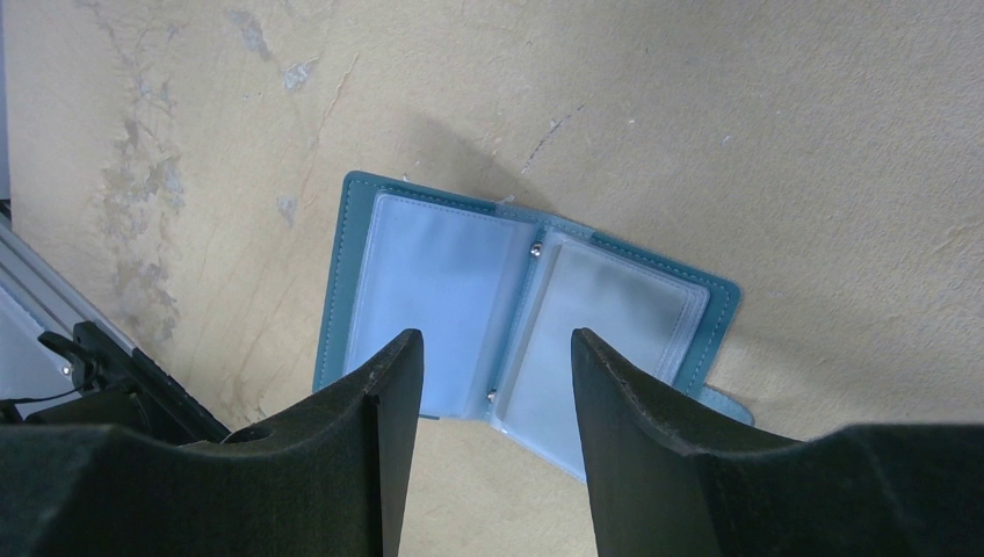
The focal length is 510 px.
Question: From the tips of the fingers, how far forward along the approach axis is the card holder at (x=486, y=273) (millimetres)?
Answer: approximately 50 mm

Question: In the left-right direction, how far is the card holder at (x=486, y=273) from the fingers (millimetres)?
Answer: left by 4 mm

